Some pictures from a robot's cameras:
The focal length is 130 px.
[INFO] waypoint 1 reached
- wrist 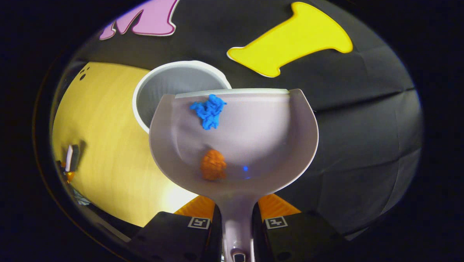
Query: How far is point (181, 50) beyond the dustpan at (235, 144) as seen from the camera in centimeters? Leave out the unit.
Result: 10.7
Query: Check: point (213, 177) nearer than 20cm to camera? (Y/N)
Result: Y
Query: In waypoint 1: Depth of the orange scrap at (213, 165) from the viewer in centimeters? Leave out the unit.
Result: 15.0
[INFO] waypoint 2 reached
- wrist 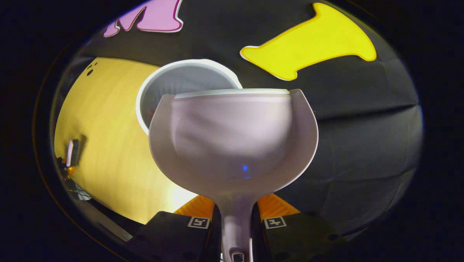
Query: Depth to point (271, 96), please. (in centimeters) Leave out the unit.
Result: 16.4
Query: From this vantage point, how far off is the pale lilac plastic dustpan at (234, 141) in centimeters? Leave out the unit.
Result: 16.5
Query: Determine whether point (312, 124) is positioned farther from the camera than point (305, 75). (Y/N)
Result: N
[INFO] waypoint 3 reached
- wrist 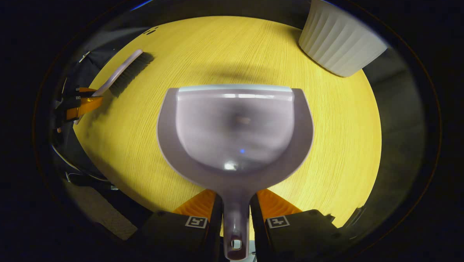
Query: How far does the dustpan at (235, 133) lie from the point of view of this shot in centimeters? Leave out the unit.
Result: 16.4
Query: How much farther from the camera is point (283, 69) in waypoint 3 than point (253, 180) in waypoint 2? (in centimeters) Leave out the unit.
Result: 6.7
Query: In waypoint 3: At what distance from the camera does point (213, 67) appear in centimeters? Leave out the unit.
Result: 20.9
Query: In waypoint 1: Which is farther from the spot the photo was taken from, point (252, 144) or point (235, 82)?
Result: point (235, 82)
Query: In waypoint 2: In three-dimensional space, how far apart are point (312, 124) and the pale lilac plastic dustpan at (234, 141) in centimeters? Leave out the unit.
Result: 10.7
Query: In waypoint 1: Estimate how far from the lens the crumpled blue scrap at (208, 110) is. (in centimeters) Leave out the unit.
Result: 16.5
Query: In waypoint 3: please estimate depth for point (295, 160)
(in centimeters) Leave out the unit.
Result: 13.2
